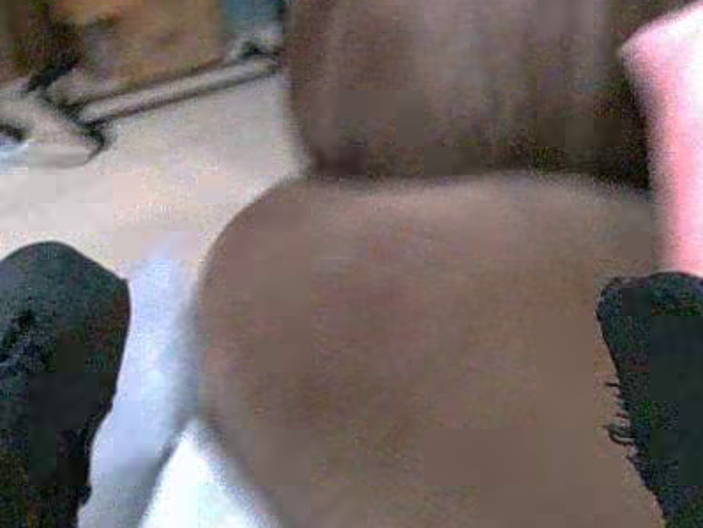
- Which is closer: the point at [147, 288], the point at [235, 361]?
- the point at [235, 361]
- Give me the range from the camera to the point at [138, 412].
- 52.0 centimetres
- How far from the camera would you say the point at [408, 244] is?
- 59.9 centimetres
